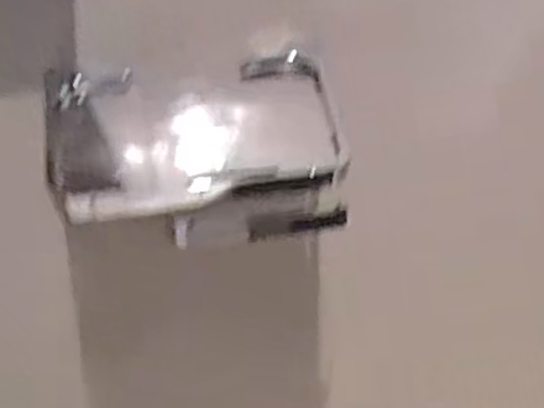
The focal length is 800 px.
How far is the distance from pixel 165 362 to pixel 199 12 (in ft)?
1.288

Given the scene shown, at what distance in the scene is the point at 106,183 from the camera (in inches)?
22.56

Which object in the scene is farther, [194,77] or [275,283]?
[275,283]

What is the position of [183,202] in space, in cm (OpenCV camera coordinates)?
(-6.3, -0.1, 57.1)

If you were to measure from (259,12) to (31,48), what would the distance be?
0.163m

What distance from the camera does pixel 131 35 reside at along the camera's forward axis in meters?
0.567

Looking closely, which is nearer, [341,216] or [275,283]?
[341,216]

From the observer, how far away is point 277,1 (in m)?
0.581

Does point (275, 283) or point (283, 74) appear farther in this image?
point (275, 283)

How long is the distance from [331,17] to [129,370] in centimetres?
42.5

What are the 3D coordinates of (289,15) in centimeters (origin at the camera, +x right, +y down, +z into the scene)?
(1.3, -13.7, 58.7)

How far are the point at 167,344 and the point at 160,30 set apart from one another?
1.156 feet

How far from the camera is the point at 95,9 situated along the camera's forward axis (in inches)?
21.42

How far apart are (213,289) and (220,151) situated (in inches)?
8.54

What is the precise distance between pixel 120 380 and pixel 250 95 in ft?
1.249

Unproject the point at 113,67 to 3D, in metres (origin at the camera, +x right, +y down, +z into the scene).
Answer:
(-0.115, -0.098, 0.579)

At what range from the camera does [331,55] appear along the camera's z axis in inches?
24.07

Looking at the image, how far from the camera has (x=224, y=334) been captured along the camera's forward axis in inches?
31.86

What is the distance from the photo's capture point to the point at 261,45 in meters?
0.596

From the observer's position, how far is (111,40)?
1.851 feet

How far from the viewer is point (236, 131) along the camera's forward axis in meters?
0.578
